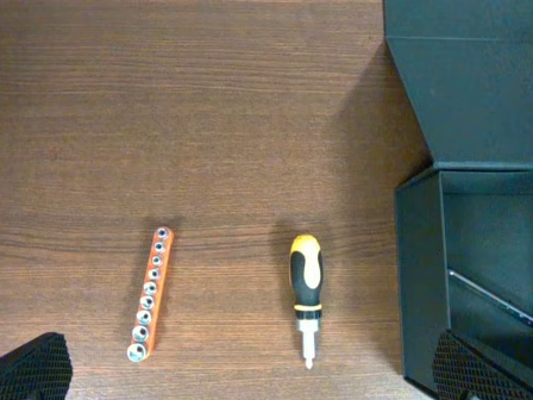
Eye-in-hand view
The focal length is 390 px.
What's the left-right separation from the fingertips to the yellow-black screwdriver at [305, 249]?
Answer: 0.045 metres to the right
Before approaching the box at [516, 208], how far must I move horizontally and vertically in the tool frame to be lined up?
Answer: 0.264 metres to the right, 0.092 metres down
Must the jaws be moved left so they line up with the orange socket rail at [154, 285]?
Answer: Yes
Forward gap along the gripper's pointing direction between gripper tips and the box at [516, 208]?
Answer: 0.279 metres
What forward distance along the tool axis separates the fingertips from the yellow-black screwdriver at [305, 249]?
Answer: 0.226 metres
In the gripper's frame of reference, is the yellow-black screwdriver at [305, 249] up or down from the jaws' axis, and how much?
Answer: 0.107 metres down
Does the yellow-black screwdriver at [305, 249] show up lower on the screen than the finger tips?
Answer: No
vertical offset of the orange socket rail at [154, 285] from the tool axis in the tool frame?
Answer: 0.138 metres down
